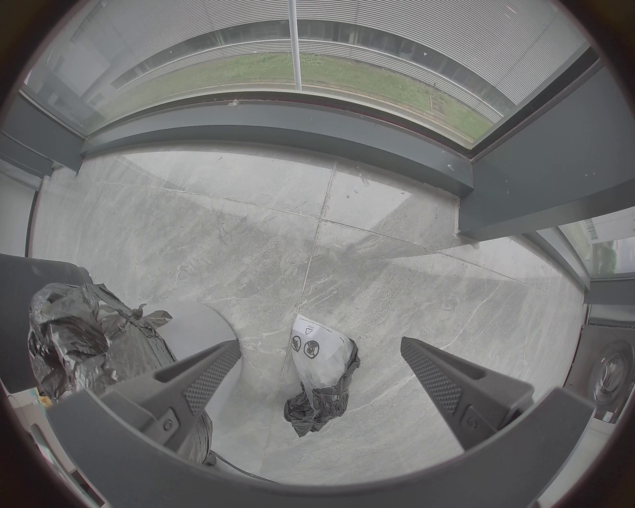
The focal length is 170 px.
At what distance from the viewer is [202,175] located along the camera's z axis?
27.5 centimetres

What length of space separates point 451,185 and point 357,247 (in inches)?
8.58

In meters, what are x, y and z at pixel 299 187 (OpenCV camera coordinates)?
(-0.028, -0.113, 0.274)

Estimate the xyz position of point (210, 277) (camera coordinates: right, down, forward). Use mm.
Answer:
(-180, 37, 266)

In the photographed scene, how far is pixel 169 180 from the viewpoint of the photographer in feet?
0.900

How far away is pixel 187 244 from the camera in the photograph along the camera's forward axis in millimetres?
268

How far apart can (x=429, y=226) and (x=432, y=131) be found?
17.4 cm

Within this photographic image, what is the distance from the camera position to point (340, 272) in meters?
0.268

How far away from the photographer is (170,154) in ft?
0.909

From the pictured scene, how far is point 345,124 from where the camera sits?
0.236m

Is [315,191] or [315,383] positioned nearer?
[315,383]

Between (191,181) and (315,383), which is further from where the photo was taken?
(191,181)

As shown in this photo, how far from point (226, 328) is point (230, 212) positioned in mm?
195

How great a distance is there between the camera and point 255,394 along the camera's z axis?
9.88 inches

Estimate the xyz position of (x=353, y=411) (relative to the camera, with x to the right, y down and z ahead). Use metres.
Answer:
(0.069, 0.288, 0.249)

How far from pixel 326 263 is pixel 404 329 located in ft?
0.580

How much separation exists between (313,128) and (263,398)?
1.535 ft

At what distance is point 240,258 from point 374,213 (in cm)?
23.3

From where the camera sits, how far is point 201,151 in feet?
0.910

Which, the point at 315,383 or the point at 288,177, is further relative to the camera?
the point at 288,177

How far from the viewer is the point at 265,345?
260 mm
